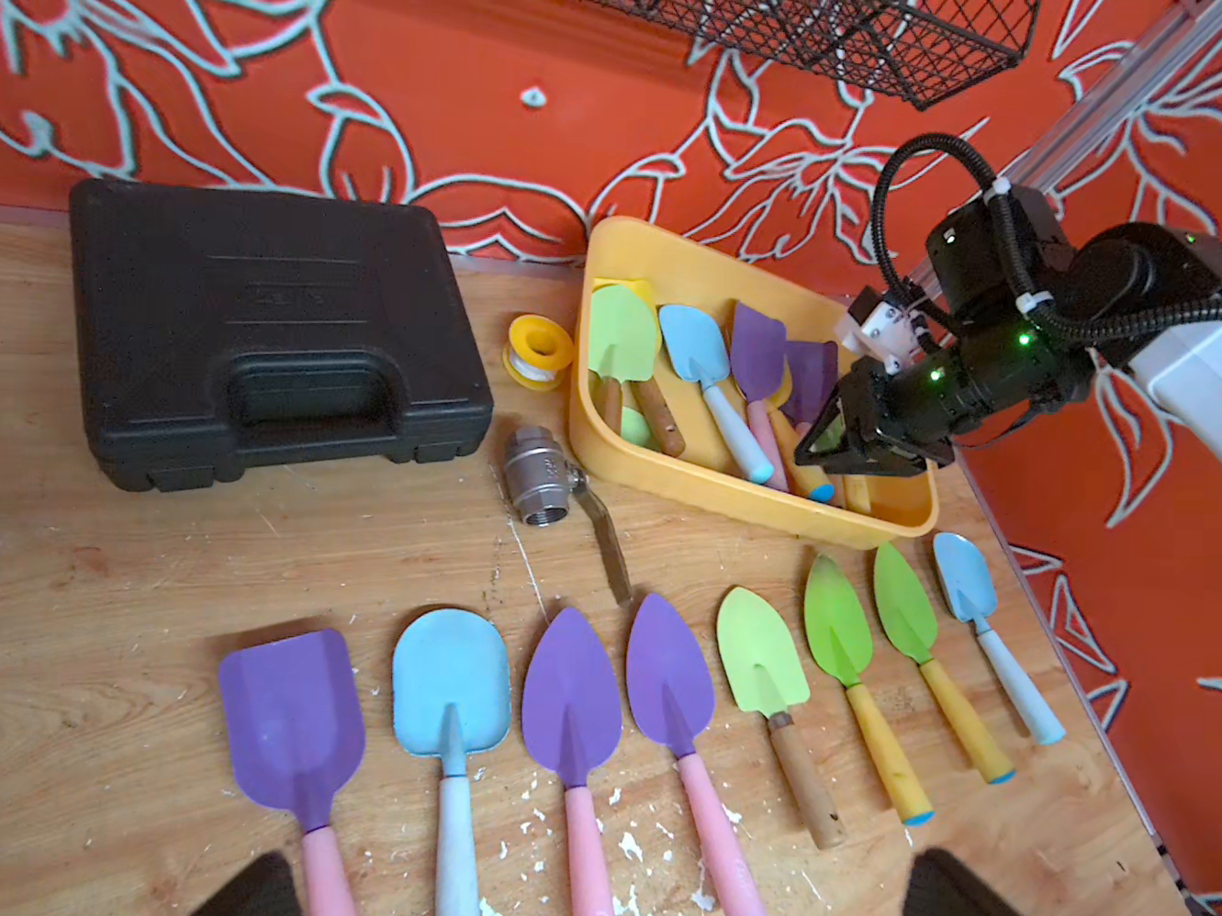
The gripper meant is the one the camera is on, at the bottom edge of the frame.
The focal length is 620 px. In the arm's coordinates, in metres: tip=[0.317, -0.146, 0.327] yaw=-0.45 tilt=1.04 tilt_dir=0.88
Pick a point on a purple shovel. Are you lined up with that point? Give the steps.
Purple shovel: at (571, 713)
Where the gripper would land if it went straight down: (386, 907)
Offset right in the image ≈ 0.104 m
Offset up in the image ≈ 0.109 m
Image right, in the arm's axes = (cos(yaw), sin(yaw)) = (cos(-0.45), sin(-0.45)) = (0.900, -0.435)
Image up, in the arm's axes = (-sin(yaw), cos(yaw)) = (0.435, 0.900)
Move = offset right × image right + offset up × image up = 0.104 × (0.900, -0.435) + 0.109 × (0.435, 0.900) = (0.141, 0.053) m
New position = tip + move = (0.317, -0.146) + (0.141, 0.053) = (0.458, -0.093) m
Distance to move = √(0.141² + 0.053²) = 0.151 m
Lined up (within 0.02 m)? 0.151 ≥ 0.02, so no
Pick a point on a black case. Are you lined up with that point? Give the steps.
Black case: at (277, 338)
Where the gripper would land if it went straight down: (386, 907)
Offset right in the image ≈ -0.122 m
Offset up in the image ≈ 0.292 m
Image right, in the arm's axes = (cos(yaw), sin(yaw)) = (cos(-0.45), sin(-0.45)) = (0.900, -0.435)
Image up, in the arm's axes = (-sin(yaw), cos(yaw)) = (0.435, 0.900)
Move = offset right × image right + offset up × image up = -0.122 × (0.900, -0.435) + 0.292 × (0.435, 0.900) = (0.017, 0.316) m
New position = tip + move = (0.317, -0.146) + (0.017, 0.316) = (0.334, 0.170) m
Distance to move = √(0.017² + 0.316²) = 0.316 m
Lined up (within 0.02 m)? 0.316 ≥ 0.02, so no
